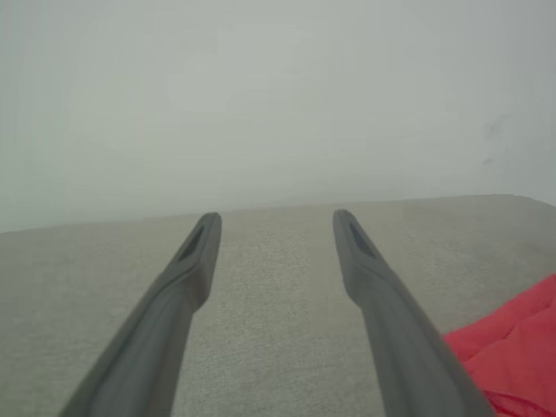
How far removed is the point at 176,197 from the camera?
0.609 meters

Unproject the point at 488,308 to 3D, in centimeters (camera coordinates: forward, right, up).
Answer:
(27.6, 21.3, -10.2)

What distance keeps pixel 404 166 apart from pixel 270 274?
54.0cm

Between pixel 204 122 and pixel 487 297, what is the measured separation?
51.9cm

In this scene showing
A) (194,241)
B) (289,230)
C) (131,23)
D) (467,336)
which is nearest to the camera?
(194,241)

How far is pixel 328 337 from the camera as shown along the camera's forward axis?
0.247 meters

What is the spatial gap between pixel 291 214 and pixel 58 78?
0.449 m

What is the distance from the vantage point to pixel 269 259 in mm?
341

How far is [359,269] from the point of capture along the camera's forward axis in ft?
0.257

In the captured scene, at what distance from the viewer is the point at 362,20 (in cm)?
52.2

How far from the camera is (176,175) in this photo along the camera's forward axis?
586 millimetres

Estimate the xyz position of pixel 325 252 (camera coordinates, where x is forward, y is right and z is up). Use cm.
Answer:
(35.3, 5.9, -5.4)

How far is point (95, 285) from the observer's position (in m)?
0.299

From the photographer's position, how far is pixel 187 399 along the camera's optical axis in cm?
20.1

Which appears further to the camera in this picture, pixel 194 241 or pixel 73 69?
pixel 73 69

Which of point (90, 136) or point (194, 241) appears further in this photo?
point (90, 136)

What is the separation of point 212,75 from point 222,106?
0.184 feet

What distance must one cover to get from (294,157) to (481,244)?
38.4cm

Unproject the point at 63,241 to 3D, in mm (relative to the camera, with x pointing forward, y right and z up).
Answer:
(376, -278, -43)

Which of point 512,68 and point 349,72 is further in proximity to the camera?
point 512,68

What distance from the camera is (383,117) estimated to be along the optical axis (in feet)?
2.063

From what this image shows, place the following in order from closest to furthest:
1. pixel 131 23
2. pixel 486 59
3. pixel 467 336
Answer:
pixel 467 336 → pixel 131 23 → pixel 486 59

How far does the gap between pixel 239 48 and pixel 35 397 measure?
529mm
